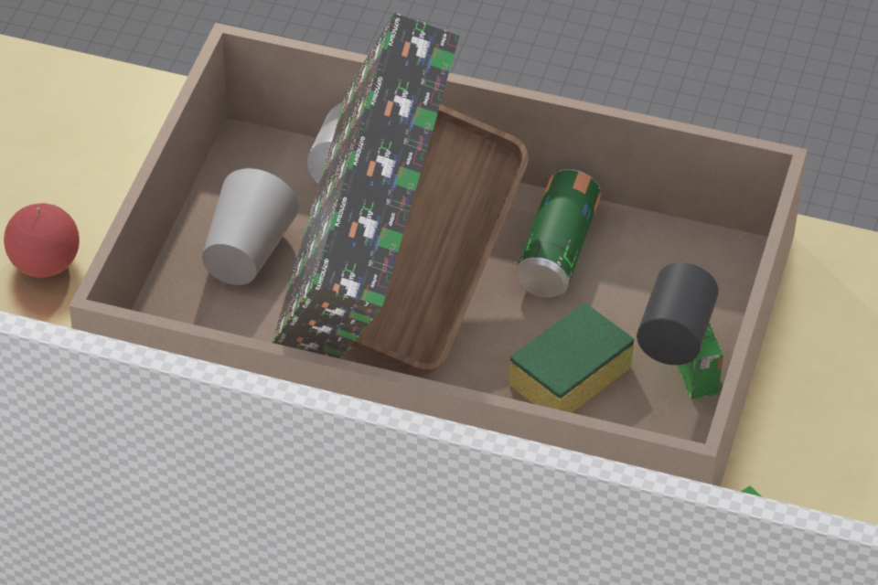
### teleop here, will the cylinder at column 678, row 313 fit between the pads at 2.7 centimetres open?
No

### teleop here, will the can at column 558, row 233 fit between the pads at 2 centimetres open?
No

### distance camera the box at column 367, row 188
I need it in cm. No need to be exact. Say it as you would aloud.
Two hundred fifty-six centimetres

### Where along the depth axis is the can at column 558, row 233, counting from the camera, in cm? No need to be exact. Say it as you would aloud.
Two hundred eighty-four centimetres

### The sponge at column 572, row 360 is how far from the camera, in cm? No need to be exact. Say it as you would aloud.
Two hundred seventy-four centimetres

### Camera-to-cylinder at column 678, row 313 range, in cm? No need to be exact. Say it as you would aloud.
Two hundred sixty-eight centimetres

